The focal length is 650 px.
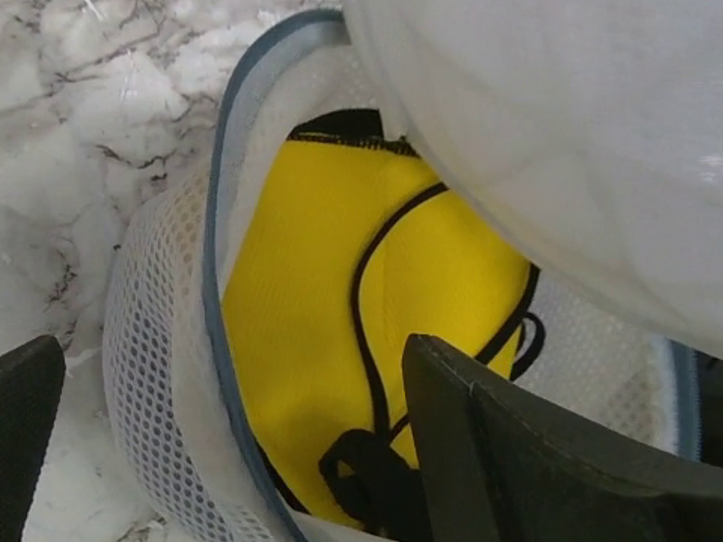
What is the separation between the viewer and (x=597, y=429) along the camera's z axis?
95 mm

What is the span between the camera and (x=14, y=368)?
11.2cm

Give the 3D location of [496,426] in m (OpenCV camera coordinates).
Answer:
(0.019, 0.023, 0.099)

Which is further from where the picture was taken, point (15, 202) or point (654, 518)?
point (15, 202)

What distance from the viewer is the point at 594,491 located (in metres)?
0.07

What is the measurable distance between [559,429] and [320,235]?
121 millimetres

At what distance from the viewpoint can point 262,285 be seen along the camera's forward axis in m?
0.19

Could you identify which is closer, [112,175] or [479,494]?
[479,494]

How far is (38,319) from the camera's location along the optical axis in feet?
0.71

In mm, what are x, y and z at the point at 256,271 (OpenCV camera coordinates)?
(-31, 0, 190)

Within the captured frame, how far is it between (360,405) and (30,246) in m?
0.12

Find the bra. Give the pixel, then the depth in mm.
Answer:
(368, 470), 198 mm

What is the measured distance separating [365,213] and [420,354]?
0.272 ft

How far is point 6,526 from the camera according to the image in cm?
10.8

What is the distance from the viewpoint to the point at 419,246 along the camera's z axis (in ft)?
0.74

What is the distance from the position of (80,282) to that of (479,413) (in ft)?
0.56

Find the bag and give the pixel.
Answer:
(161, 350)

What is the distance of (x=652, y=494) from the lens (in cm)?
6.3

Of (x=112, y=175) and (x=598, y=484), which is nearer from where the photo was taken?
(x=598, y=484)
